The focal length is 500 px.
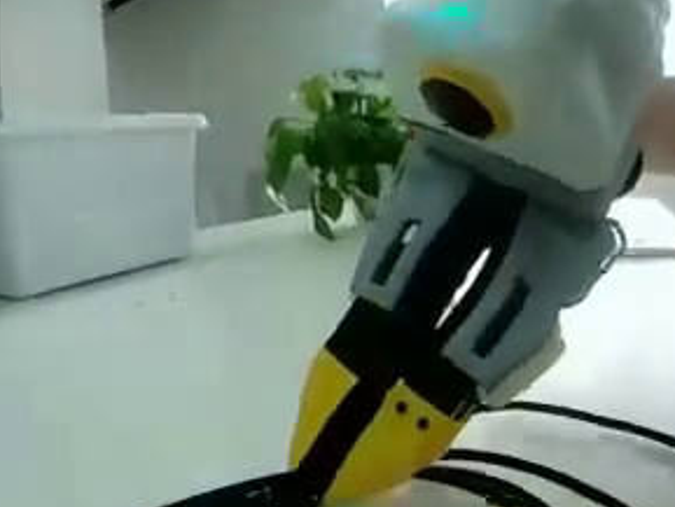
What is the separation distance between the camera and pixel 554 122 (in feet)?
0.352

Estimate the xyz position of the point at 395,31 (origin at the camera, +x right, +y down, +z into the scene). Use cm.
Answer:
(1.7, -5.5, 11.5)

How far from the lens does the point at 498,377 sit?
13.5 cm

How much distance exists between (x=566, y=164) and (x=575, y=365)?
0.218 meters

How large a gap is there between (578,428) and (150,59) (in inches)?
160.42

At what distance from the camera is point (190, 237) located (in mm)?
798

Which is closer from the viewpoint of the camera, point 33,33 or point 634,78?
point 634,78

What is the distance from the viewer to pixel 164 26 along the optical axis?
3.446 metres

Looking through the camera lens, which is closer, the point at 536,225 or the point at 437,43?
the point at 437,43

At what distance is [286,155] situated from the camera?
897 mm

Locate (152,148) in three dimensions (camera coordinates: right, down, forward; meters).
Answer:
(-0.274, -0.163, 0.698)

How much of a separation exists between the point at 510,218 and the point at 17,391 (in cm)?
31.8

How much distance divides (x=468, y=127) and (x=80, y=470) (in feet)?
0.704

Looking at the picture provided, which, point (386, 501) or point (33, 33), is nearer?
point (386, 501)

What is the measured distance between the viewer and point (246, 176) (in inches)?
126.61

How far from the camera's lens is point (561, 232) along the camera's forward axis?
0.138 m

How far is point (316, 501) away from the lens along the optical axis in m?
0.154

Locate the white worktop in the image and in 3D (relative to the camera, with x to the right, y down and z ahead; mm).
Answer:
(108, 391), at (-145, 89, 283)
